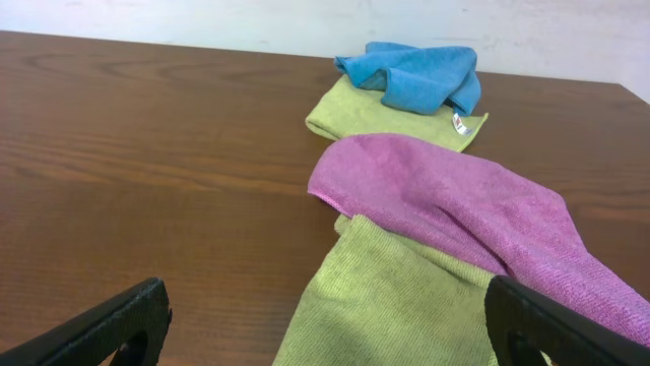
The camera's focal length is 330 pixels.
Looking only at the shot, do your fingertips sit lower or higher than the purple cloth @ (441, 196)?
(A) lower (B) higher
A
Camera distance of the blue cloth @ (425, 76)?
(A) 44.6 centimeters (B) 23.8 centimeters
A
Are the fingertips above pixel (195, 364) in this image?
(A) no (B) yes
B
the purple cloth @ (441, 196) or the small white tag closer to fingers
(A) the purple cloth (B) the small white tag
A
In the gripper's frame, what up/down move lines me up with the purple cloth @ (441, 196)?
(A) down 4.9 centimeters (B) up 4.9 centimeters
A
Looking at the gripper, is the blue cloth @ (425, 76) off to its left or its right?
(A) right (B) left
A
